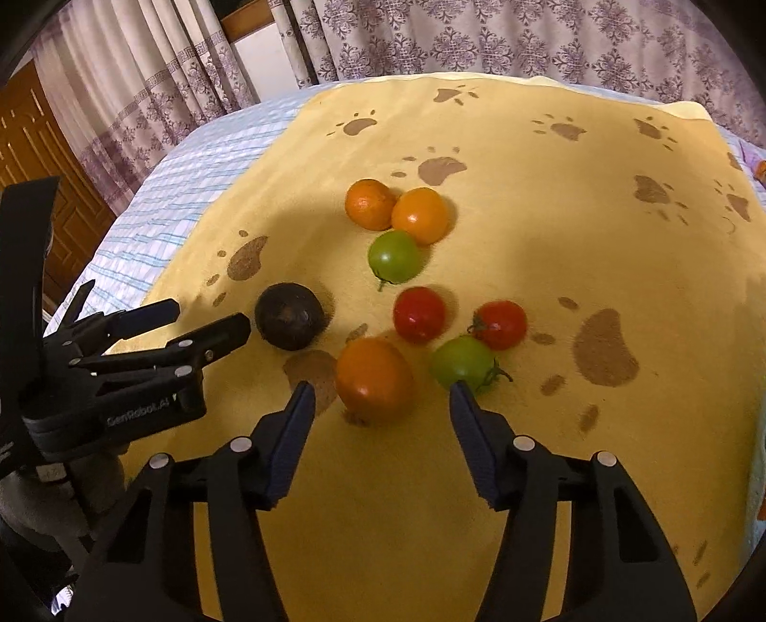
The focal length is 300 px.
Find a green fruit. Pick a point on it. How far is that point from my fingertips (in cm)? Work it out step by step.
Where the fingertips would meet: pixel (382, 395), depth ~ 12.9 cm
Green fruit: pixel (464, 357), depth ~ 12.1 cm
Ahead = object depth - fingertip depth = 12.1 - 12.9 = -0.8 cm
Right of the fingertips ~ 3.5 cm
Down from the fingertips ~ -1.8 cm
Total distance = sqrt(ahead**2 + right**2 + down**2) = sqrt((-0.8)**2 + 3.5**2 + (-1.8)**2) = 4.0 cm
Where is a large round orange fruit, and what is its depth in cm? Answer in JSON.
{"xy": [373, 376], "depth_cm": 11.9}
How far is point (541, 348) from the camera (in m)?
0.129
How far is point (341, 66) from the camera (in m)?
0.548
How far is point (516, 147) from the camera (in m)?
0.213
